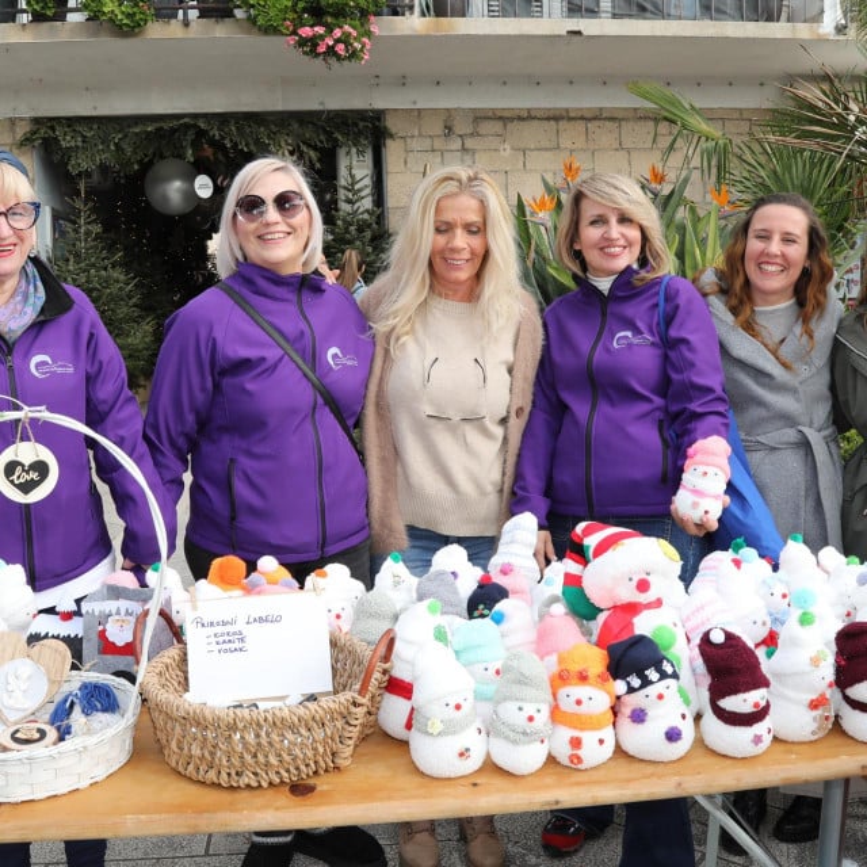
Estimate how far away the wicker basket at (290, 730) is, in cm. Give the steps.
Endpoints: (142, 698), (387, 681)
Physical size ≈ 37.8 cm
Size in the image = sqrt((387 - 142)^2 + (698 - 681)^2) = 246 px
Focal length ≈ 900 px
Distance from the camera = focal length * physical size / size in the image = 900 * 37.8 / 246 = 138.3 cm
